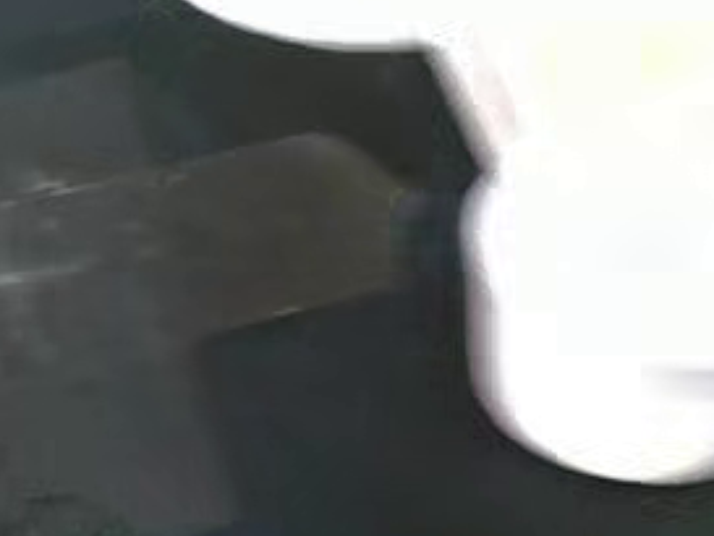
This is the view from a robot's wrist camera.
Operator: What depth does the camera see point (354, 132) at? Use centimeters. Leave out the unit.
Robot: 27.0
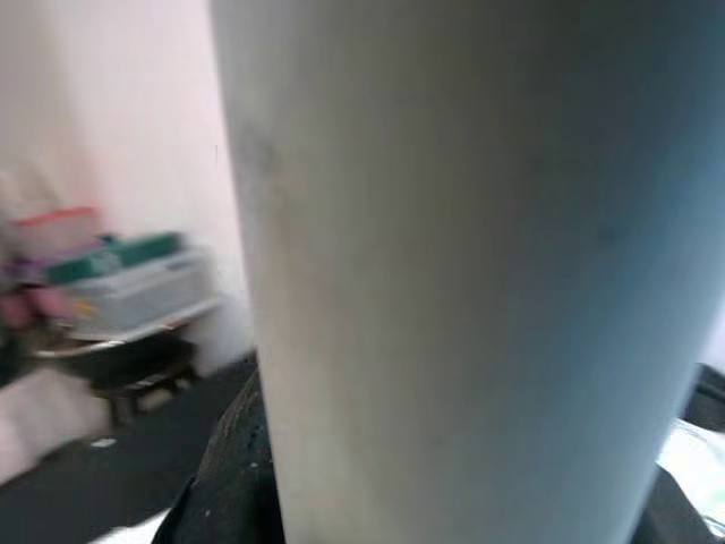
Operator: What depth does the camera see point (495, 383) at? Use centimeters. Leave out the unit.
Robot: 4.7
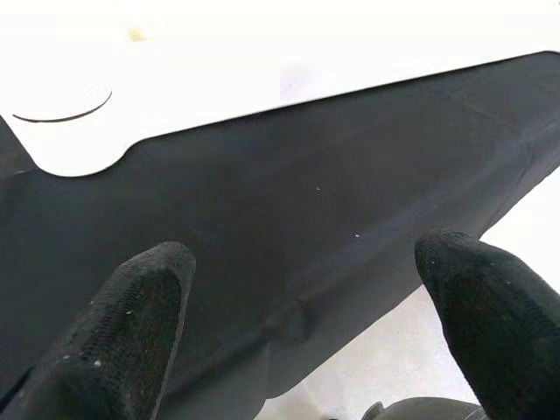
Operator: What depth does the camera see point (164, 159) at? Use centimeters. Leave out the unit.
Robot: 23.2
